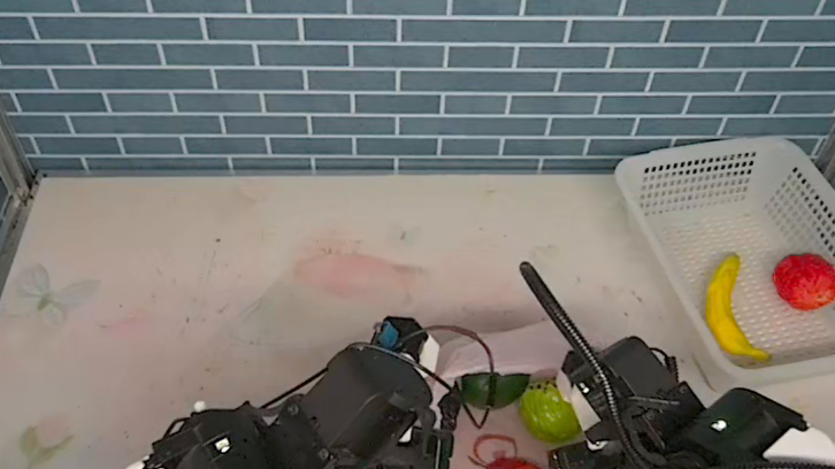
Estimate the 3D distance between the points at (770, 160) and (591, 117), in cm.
24.7
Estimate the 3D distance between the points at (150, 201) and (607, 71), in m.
0.67
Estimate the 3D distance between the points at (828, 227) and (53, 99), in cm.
104.8
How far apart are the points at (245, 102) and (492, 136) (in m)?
0.36
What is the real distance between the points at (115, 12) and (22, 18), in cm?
12.2
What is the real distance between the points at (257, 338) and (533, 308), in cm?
48.9
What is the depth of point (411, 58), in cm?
112.0
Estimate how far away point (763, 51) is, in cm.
112.0
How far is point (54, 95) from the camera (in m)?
1.17
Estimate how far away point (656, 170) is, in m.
1.13
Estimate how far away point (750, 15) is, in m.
1.07
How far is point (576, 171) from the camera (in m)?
1.28
